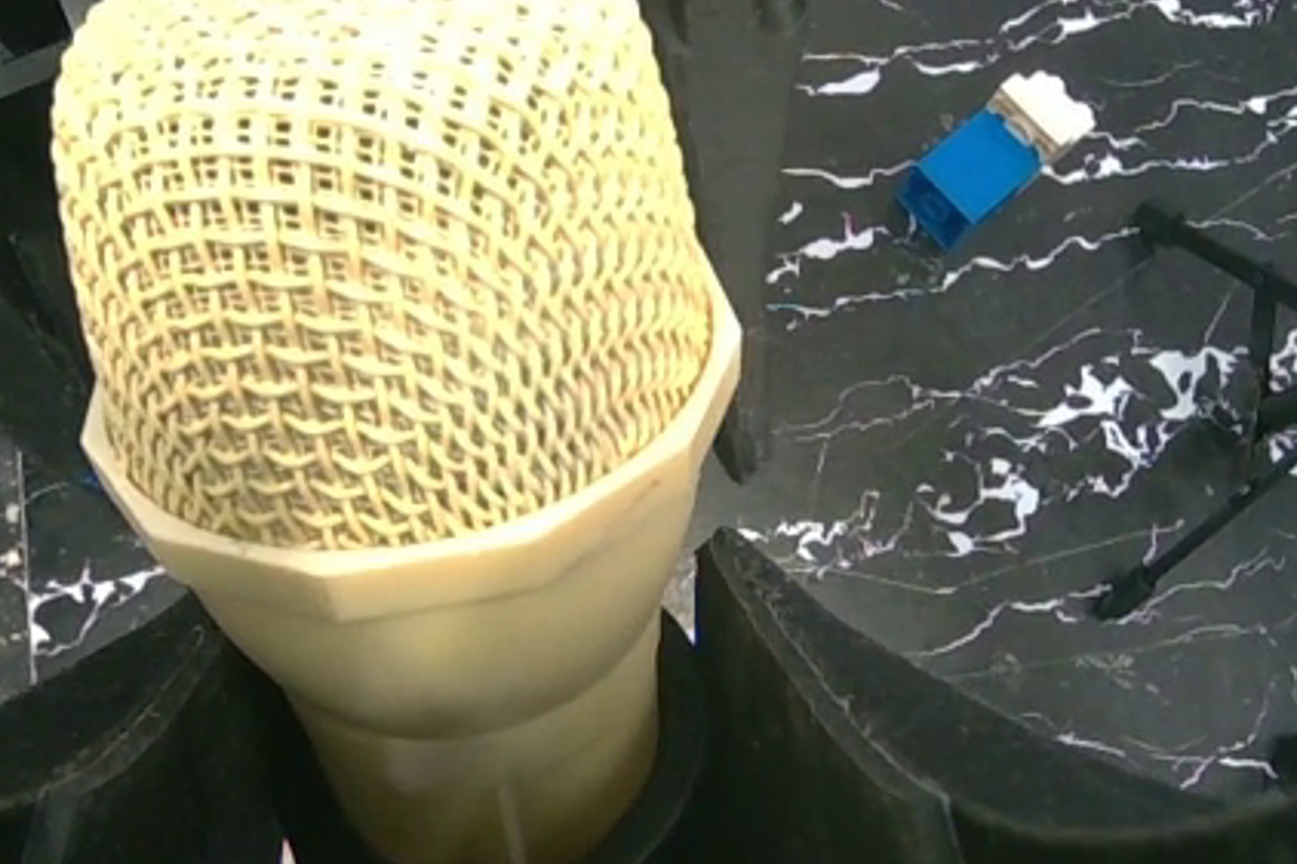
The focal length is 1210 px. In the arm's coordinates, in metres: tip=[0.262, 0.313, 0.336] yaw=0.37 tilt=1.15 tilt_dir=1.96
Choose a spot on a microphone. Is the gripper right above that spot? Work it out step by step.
Microphone: pixel (416, 339)
Going straight down, the gripper lands at: (506, 556)
Error right in the image ≈ -0.003 m
Error up in the image ≈ 0.003 m
Image right, in the arm's axes = (cos(yaw), sin(yaw)) = (cos(0.37), sin(0.37)) = (0.932, 0.362)
Image up, in the arm's axes = (-sin(yaw), cos(yaw)) = (-0.362, 0.932)
Move = error right * image right + error up * image up = -0.003 * (0.932, 0.362) + 0.003 * (-0.362, 0.932) = (-0.004, 0.002) m
Target = tip + move = (0.262, 0.313) + (-0.004, 0.002) = (0.258, 0.315) m
Length of the move = sqrt((-0.004)^2 + 0.002^2) = 0.004 m
Lined up (within 0.02 m)? 0.004 < 0.02, so yes
